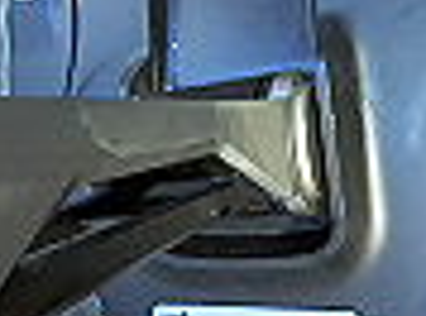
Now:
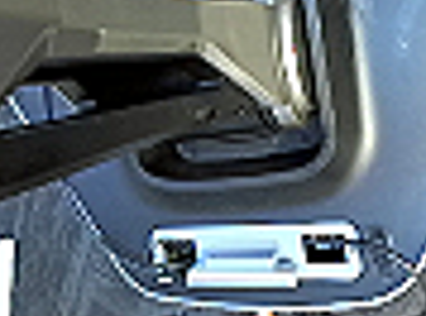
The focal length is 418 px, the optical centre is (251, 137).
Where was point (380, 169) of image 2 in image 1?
[389, 260]
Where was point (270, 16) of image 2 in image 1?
[284, 111]
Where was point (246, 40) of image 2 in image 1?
[261, 137]
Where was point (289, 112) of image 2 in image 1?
[299, 200]
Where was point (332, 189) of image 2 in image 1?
[341, 276]
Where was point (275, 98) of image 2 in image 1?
[286, 191]
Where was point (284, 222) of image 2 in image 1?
[290, 308]
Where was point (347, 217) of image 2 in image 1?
[355, 308]
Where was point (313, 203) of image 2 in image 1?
[320, 290]
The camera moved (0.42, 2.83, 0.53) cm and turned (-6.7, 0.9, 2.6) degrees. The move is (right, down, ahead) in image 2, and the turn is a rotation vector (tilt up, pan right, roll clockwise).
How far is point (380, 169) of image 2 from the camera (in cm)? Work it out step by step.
Match in image 1: (389, 260)
Lens distortion: small
Corrected for the turn = (389, 260) rotated by (6.7, -0.9, -2.6) degrees = (382, 202)
Shift in y = 202 − 169 = 33 px
Pixels from centre = 202 − 137 = 65 px
Depth = (focal length × move down − pixels from centre × move ahead) ÷ shift = (418 × 2.83 − 65 × 0.53) ÷ 33 = (1182.94 − 34.45) ÷ 33 = 1148.49 ÷ 33 = 34.8 cm
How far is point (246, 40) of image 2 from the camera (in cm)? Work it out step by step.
Match in image 1: (261, 137)
Lens distortion: small
Corrected for the turn = (261, 137) rotated by (6.7, -0.9, -2.6) degrees = (253, 88)
Shift in y = 88 − 40 = 48 px
Pixels from centre = 88 − 137 = -49 px
Depth = (focal length × move down − pixels from centre × move ahead) ÷ shift = (418 × 2.83 − (-49) × 0.53) ÷ 48 = (1182.94 − (-25.97)) ÷ 48 = 1208.91 ÷ 48 = 25.2 cm
